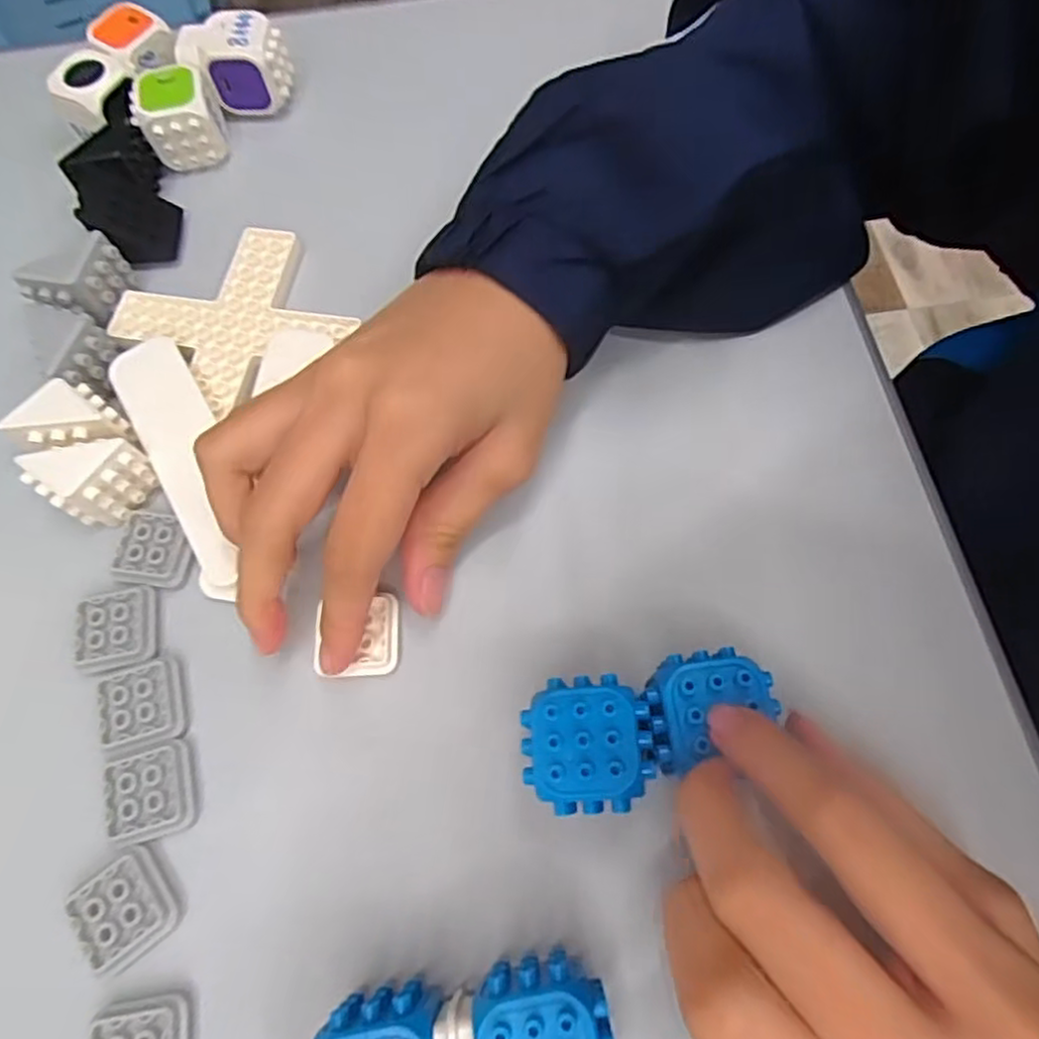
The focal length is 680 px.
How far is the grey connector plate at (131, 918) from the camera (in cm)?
20.2
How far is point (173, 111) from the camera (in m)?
0.30
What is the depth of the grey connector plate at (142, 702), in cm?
22.5
